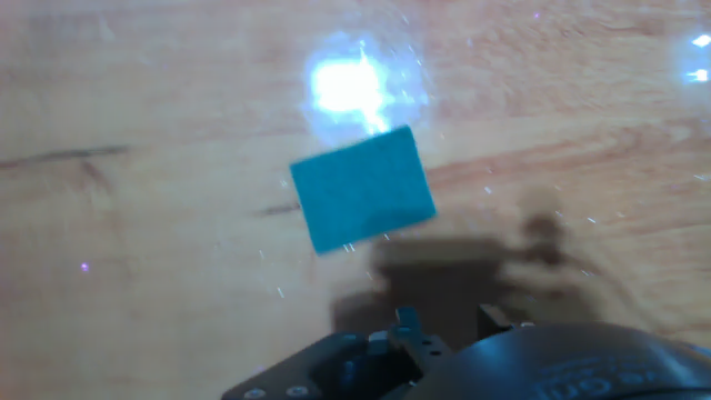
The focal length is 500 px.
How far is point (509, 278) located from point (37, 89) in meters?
0.393

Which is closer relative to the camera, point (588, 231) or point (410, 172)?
point (410, 172)

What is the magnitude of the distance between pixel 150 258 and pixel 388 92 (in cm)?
22.6

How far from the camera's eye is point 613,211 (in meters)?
0.387

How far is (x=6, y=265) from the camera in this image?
15.68 inches

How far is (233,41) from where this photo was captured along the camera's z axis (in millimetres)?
383

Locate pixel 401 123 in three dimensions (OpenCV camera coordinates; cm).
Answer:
(3.0, -6.0, 38.5)

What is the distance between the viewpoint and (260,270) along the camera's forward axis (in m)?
0.395

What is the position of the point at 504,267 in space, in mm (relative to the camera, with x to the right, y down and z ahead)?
(111, 51, 391)

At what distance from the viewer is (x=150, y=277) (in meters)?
0.397

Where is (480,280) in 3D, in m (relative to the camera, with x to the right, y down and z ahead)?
(0.092, 0.061, 0.392)

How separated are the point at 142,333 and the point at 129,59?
0.702ft

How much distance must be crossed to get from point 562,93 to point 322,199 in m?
0.198

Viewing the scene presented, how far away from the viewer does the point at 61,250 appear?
1.302 ft

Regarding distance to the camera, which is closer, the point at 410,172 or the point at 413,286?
the point at 410,172

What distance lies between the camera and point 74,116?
0.389m

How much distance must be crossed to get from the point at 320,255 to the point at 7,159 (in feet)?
0.838

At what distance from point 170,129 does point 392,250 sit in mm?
196

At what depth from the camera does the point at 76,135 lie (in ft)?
1.280

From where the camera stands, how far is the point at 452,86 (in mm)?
383

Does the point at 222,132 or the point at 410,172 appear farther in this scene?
the point at 222,132
